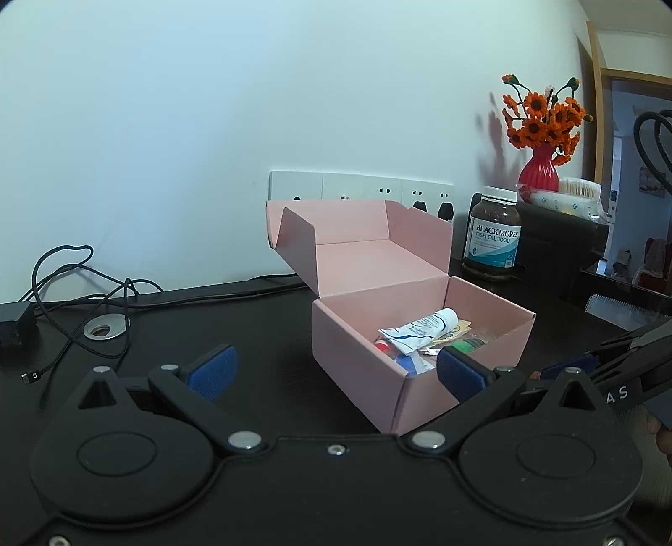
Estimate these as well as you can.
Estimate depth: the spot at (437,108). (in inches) 22.4 inches, roughly.
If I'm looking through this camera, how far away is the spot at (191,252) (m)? The camera is 0.409 metres from the spot at (191,252).
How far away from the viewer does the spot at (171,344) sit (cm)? Maybe 27.3 centimetres.
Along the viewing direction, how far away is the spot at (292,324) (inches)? About 13.4 inches from the camera.
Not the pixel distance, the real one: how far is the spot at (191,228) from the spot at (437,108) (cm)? 53.1 centimetres
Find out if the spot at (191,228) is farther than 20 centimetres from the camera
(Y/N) Y.
